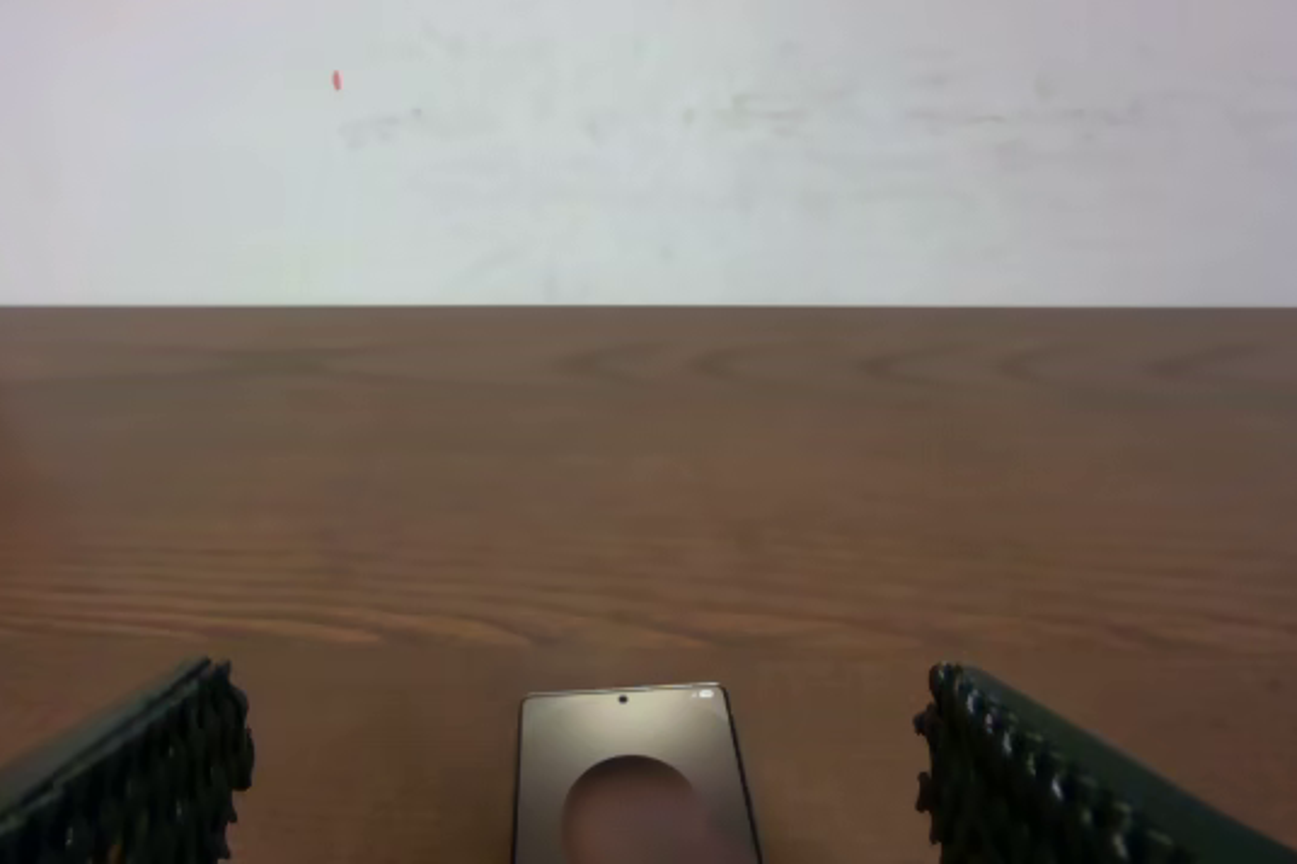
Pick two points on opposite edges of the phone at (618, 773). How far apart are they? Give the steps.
Physical size: about 7.7 cm
Endpoints: (519, 773), (744, 773)
Size in pixels = 744 - 519 = 225 px
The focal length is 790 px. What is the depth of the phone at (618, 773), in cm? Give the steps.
Distance from the camera = focal length * physical size / size in pixels = 790 * 7.7 / 225 = 27.0 cm
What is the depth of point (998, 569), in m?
0.360
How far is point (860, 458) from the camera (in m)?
0.439
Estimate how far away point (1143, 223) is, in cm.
59.0
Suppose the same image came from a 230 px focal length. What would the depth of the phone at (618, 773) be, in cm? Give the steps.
Distance from the camera = focal length * physical size / size in pixels = 230 * 7.7 / 225 = 7.9 cm
